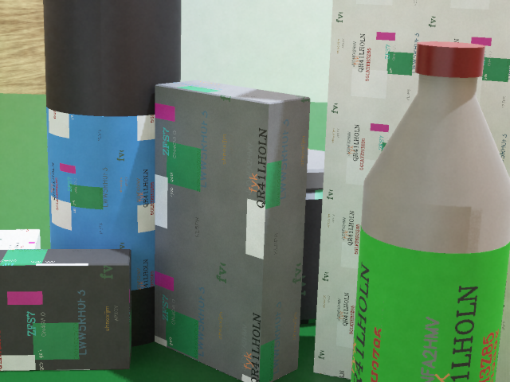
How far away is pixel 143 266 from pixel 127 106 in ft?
0.348

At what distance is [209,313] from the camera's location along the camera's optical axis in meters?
0.537

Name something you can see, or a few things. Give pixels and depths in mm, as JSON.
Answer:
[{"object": "bottle", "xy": [434, 235], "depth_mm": 373}]

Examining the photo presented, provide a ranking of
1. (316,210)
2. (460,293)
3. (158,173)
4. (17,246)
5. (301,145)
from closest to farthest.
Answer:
(460,293) < (301,145) < (158,173) < (316,210) < (17,246)

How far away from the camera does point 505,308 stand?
1.617 feet

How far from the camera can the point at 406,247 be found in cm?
37.9

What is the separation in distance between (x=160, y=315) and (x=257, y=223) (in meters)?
0.117

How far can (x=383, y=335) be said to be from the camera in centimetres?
39.5

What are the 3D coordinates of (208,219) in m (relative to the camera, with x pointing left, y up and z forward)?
(0.028, -0.017, 0.524)

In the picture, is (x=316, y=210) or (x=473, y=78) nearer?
(x=473, y=78)

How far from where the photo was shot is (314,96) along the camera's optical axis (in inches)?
143.28

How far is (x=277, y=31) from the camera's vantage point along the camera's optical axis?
3.669 meters

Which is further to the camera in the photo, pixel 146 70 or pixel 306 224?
pixel 306 224

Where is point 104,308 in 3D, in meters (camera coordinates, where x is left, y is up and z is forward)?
(0.092, -0.072, 0.527)

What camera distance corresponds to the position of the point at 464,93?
0.379 m

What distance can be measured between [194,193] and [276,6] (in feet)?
10.560

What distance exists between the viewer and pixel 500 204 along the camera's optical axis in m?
0.376

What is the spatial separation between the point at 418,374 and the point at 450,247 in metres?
0.062
